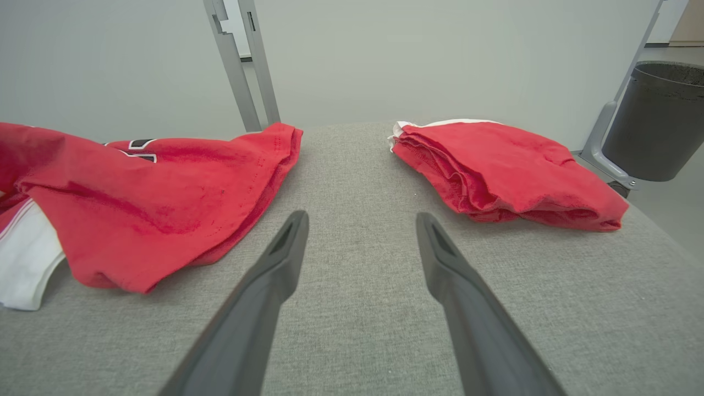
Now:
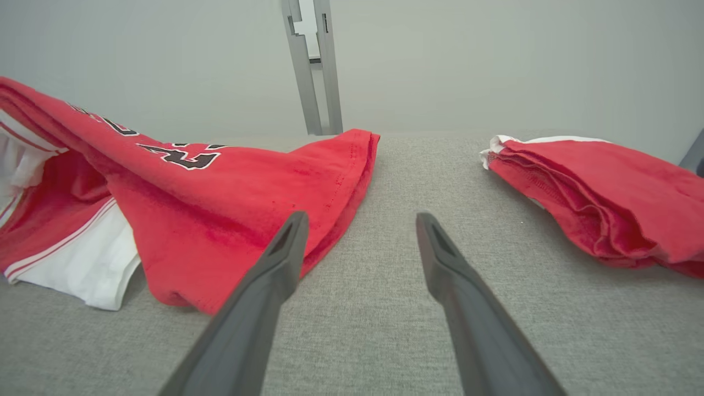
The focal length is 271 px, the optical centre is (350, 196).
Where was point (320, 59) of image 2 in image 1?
[251, 58]
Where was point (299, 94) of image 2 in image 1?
[234, 92]
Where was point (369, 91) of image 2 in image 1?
[303, 88]
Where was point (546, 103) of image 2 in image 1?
[466, 93]
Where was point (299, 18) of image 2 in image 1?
[225, 17]
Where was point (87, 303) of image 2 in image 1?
[5, 305]
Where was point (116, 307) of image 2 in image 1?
[35, 306]
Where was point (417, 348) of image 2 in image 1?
[313, 303]
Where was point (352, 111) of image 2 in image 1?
[289, 107]
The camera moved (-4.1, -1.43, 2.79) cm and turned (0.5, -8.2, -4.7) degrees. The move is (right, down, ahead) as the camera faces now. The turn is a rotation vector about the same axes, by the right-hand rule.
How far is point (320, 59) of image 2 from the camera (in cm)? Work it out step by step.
In image 1: (251, 58)
Lens distortion: small
With the camera's turn undone = (251, 58) rotated by (-0.5, 8.2, 4.7) degrees = (304, 60)
Shift in x = 304 - 320 = -16 px
Pixels from centre = 304 - 350 = -46 px
Depth = (focal length × move right - pixels from centre × move ahead) / shift = (271 × (-4.1) - (-46) × 2.79) / (-16) = (-1111.1 - (-128.34)) / (-16) = -982.76 / (-16) = 61.4 cm
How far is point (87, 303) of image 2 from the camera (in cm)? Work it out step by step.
In image 1: (5, 305)
Lens distortion: too large to triangulate
Depth by eye ≈ 18.2 cm
